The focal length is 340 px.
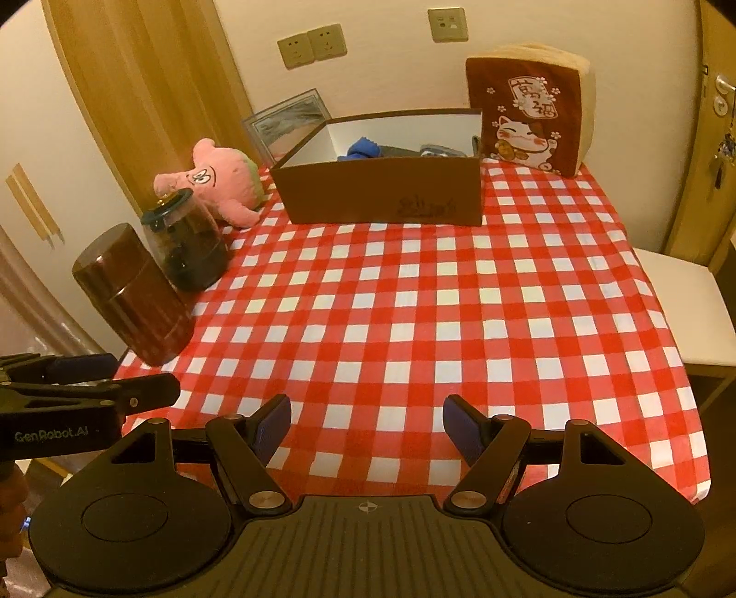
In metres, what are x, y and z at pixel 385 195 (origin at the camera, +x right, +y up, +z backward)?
(0.030, 0.187, -0.502)

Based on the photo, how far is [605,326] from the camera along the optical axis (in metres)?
0.327

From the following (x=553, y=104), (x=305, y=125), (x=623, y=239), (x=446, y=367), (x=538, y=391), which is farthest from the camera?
(x=305, y=125)

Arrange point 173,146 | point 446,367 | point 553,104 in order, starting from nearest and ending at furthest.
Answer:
point 446,367, point 553,104, point 173,146

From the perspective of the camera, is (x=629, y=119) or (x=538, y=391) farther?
(x=629, y=119)

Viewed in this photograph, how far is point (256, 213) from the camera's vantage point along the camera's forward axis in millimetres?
642

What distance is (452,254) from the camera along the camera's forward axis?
46.8cm

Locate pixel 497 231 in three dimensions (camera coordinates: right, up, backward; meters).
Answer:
(0.198, 0.130, -0.477)

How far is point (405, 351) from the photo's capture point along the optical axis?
0.375 meters

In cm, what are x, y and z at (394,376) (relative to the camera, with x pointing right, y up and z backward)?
(3.0, -6.2, -35.7)

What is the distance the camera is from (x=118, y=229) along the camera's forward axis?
363mm

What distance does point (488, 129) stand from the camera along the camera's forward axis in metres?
0.577

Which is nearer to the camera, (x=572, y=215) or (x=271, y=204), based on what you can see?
(x=572, y=215)

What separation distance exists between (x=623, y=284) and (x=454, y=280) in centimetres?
23.5

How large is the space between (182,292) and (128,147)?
0.971 feet

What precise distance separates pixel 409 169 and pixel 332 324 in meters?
0.242

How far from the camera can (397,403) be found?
1.100 feet

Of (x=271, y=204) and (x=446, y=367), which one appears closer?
(x=446, y=367)

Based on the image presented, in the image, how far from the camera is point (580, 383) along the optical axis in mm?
294

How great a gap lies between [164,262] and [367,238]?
1.101 feet

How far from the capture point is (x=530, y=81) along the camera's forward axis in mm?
443

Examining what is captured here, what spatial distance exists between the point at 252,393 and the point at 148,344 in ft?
0.611

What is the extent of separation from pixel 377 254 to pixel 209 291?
28.7cm
